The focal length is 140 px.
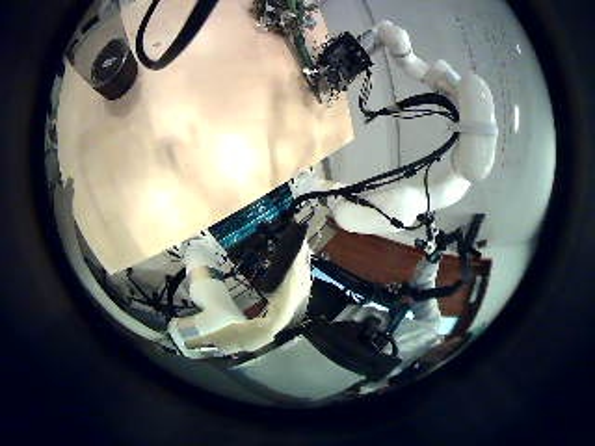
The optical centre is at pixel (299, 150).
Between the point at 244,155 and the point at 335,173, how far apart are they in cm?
132.3

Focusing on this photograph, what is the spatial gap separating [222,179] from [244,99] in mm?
226

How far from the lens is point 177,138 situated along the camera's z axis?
0.262m

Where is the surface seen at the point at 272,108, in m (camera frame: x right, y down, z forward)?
(-0.085, -0.132, 0.423)

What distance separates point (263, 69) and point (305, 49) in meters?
0.171

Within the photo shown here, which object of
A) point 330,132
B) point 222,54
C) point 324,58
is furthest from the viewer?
point 330,132

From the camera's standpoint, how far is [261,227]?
46.9 centimetres

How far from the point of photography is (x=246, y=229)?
437 mm

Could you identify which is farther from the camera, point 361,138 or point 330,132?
point 361,138

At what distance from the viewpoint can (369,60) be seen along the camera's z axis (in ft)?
1.266

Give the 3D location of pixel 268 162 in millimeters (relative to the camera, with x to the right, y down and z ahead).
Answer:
(-95, 36, 426)

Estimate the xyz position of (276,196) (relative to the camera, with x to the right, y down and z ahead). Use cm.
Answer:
(-8.8, 16.7, 50.5)

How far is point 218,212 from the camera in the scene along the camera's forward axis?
0.329 meters

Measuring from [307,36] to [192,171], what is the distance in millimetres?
655

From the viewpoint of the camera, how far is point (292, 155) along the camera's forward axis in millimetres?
484

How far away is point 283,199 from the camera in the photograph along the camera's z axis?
52.5cm

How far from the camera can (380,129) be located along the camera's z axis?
1017 mm

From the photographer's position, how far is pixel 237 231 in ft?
1.359

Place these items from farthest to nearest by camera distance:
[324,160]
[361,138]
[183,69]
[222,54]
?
[324,160] > [361,138] > [222,54] > [183,69]

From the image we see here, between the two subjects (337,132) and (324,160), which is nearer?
(337,132)

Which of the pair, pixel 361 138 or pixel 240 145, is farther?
pixel 361 138

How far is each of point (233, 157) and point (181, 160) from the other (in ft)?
0.440

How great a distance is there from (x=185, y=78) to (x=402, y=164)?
4.405ft
